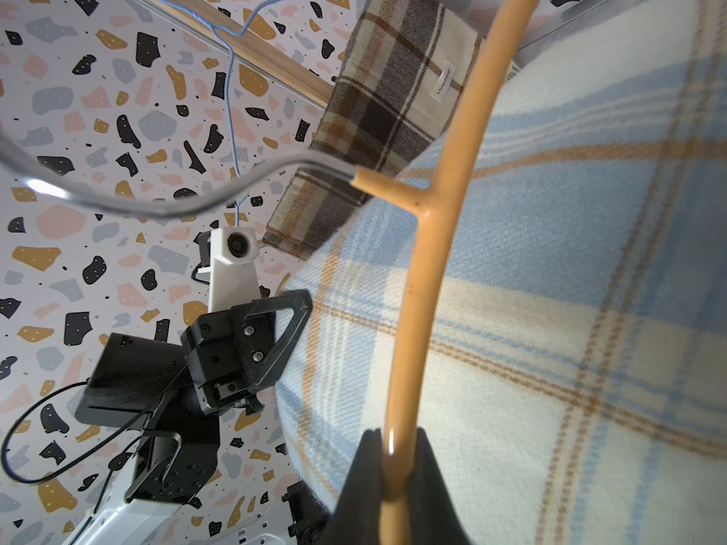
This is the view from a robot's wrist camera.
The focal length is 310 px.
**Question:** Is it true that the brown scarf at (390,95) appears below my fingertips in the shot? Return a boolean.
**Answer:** false

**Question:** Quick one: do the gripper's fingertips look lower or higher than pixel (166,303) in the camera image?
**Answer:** lower

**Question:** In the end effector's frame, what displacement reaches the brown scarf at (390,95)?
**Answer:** 1.1 centimetres left / 10.2 centimetres up / 41.7 centimetres forward

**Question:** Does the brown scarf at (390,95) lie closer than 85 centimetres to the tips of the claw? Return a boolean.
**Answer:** true

